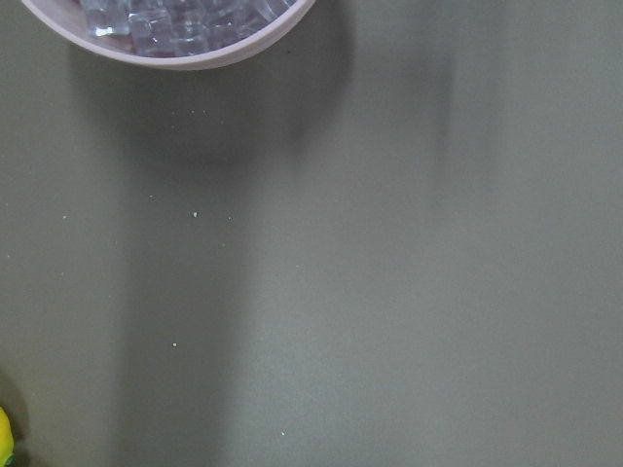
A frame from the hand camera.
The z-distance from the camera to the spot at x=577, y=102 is 31.2cm.
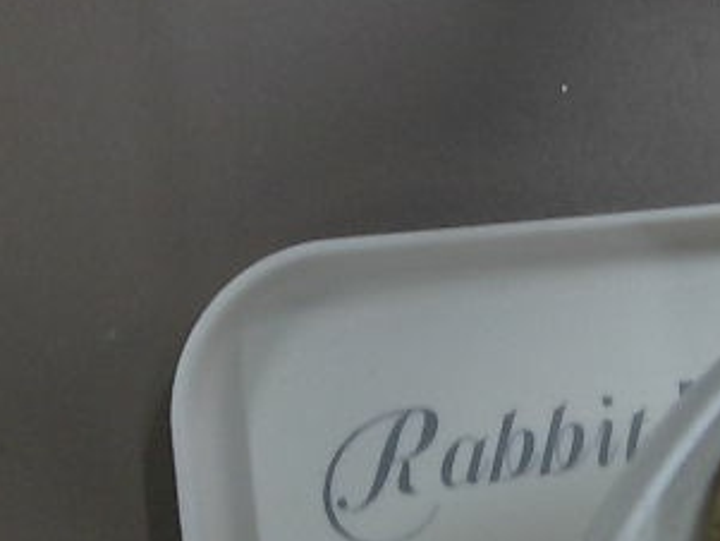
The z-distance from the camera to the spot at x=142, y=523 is 22.6cm.
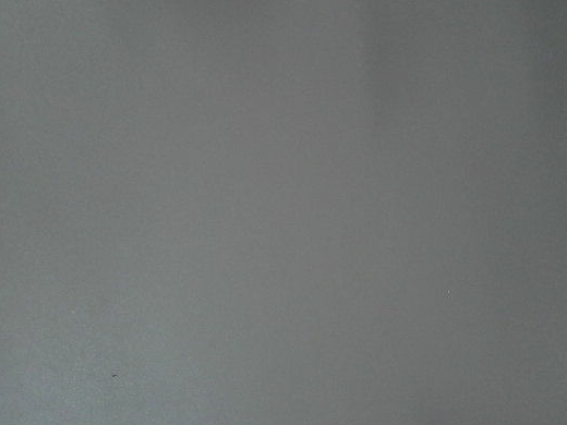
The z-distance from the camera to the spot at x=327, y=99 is 30.7cm.
